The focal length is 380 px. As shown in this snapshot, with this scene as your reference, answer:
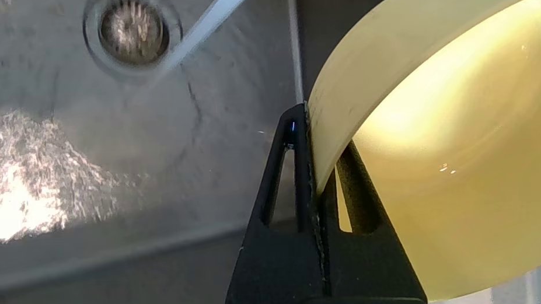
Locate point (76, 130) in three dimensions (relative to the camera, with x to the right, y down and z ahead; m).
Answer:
(-0.216, -0.024, 0.419)

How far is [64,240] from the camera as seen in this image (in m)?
0.414

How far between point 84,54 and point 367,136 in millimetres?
371

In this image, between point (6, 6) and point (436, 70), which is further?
point (6, 6)

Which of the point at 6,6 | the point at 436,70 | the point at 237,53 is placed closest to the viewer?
the point at 436,70

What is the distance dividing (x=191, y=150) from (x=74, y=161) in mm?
135

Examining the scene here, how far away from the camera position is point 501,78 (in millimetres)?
156

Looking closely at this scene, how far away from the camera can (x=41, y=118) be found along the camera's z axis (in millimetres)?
401

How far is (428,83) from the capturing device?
161 millimetres

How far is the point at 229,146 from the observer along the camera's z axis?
1.693ft

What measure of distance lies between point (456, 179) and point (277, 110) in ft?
1.286

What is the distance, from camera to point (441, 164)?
176 millimetres

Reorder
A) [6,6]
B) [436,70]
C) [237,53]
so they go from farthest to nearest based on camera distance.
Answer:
[237,53], [6,6], [436,70]

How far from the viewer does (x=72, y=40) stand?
41.2 cm

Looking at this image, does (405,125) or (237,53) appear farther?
(237,53)

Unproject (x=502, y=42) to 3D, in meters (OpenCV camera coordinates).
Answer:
(0.093, -0.044, 0.148)

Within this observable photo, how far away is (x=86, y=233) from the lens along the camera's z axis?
0.425 meters

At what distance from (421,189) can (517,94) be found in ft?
0.187

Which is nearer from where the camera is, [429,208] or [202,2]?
[429,208]

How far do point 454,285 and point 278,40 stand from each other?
443 millimetres

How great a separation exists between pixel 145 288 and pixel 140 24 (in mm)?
303

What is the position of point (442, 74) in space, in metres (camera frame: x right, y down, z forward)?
(0.074, -0.033, 0.159)

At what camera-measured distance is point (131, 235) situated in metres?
0.450
